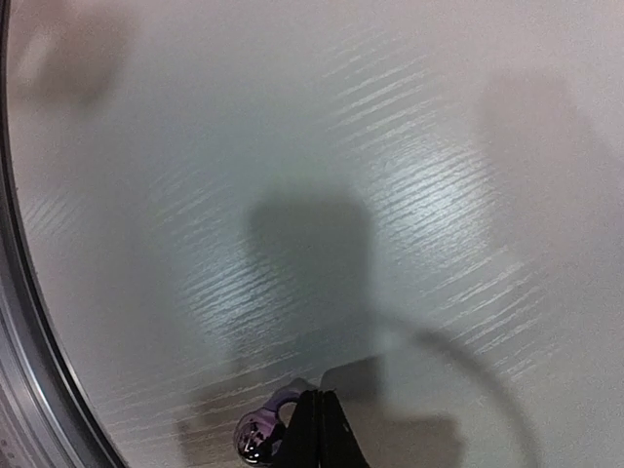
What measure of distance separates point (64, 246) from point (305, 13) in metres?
0.135

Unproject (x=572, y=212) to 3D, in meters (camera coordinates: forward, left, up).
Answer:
(0.083, -0.082, 0.007)

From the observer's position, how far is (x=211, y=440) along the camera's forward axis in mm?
106

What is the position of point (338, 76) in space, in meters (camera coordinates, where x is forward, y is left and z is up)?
(0.096, -0.008, 0.049)

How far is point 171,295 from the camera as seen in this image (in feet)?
0.351

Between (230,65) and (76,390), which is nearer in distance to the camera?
(230,65)

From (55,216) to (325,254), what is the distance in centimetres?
12.3

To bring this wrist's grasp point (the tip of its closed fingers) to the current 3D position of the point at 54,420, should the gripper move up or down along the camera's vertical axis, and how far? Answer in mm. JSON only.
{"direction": "down", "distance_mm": 53}

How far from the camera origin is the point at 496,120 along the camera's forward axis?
88 millimetres

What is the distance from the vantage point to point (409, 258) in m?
0.093

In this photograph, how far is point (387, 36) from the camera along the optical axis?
3.67 inches

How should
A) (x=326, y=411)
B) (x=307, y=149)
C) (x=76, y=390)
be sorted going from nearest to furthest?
(x=326, y=411)
(x=307, y=149)
(x=76, y=390)

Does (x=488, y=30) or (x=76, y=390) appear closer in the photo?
(x=488, y=30)

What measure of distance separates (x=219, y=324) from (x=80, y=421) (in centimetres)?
12.2

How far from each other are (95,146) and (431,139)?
4.99 inches

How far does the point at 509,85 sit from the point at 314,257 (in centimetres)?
8.3

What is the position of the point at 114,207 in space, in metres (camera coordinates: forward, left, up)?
(0.111, 0.076, 0.010)

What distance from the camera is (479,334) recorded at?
0.089 metres

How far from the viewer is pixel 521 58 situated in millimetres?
85

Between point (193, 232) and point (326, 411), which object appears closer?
point (326, 411)

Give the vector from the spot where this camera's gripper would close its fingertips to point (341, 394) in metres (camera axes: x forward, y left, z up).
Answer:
(0.004, -0.008, 0.002)

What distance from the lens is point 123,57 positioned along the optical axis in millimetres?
112

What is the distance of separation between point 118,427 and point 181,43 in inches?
6.48

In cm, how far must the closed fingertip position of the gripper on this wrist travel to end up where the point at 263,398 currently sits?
2.0

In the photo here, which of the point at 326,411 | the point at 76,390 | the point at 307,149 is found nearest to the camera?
the point at 326,411

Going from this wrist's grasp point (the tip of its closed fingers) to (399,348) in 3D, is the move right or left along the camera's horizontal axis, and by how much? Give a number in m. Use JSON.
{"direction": "right", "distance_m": 0.025}

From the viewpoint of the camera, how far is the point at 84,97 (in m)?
0.116
